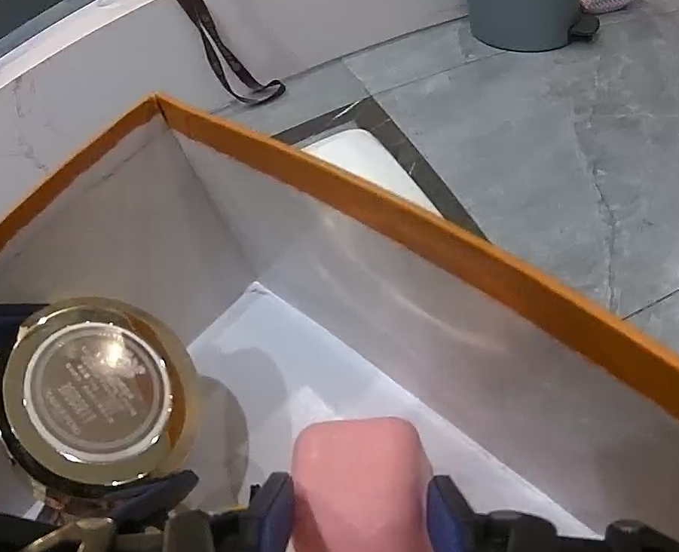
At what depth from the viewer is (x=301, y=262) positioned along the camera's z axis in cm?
20.9

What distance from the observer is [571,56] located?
1054 mm

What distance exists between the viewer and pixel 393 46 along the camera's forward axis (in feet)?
3.947

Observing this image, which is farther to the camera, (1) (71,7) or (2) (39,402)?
(1) (71,7)

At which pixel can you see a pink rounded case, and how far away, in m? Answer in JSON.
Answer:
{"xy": [360, 511], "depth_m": 0.115}

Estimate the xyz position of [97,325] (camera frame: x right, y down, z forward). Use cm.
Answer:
(-8.2, 1.5, 17.9)

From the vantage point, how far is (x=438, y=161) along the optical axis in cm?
93.3

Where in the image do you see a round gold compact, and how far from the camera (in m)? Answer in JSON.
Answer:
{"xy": [96, 390], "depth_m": 0.169}

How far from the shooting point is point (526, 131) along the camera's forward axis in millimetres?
934

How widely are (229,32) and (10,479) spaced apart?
1060 mm

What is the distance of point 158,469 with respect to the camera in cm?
16.5

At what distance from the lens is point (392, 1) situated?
114.4 centimetres

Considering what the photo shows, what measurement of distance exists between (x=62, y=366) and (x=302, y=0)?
1100 mm

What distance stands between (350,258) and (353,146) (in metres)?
0.167

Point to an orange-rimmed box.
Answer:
(517,280)

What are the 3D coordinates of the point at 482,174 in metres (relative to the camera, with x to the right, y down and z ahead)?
(0.229, -0.168, 0.890)

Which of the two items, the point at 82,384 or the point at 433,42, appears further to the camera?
the point at 433,42

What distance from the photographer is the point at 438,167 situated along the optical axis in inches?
36.36

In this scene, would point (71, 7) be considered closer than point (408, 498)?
No

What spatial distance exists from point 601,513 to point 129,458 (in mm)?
151
